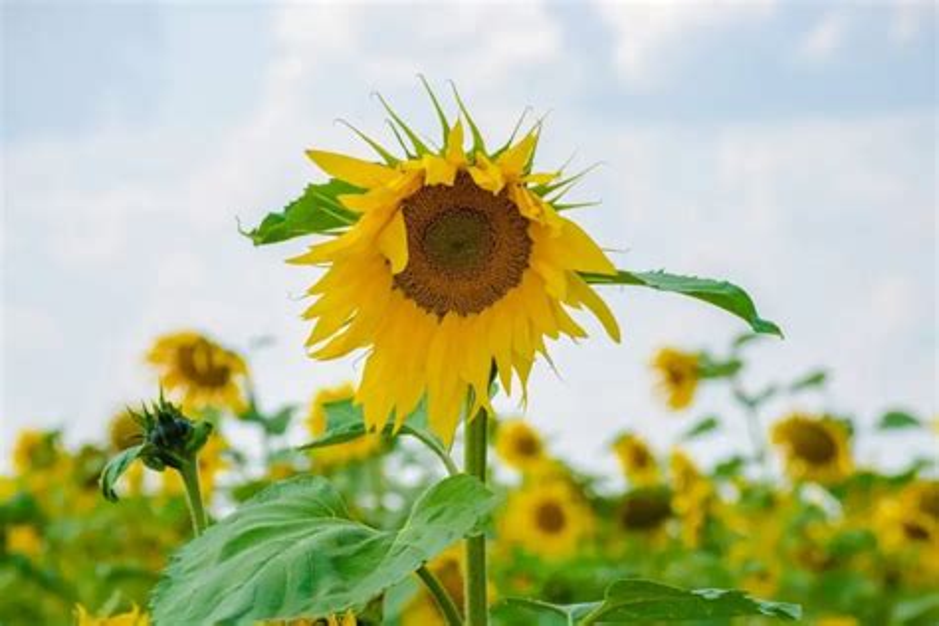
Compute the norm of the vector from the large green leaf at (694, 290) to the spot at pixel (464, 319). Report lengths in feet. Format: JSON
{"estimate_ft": 0.7}
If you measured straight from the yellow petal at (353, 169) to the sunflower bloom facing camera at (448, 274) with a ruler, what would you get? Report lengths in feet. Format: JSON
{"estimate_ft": 0.6}
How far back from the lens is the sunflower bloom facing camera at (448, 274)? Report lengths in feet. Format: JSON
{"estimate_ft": 5.9}
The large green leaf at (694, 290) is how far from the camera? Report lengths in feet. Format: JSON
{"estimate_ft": 5.3}
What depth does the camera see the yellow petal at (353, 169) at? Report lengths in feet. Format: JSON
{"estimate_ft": 5.4}
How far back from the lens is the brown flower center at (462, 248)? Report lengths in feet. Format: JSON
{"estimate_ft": 5.9}
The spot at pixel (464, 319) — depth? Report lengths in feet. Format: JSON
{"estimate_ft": 5.8}
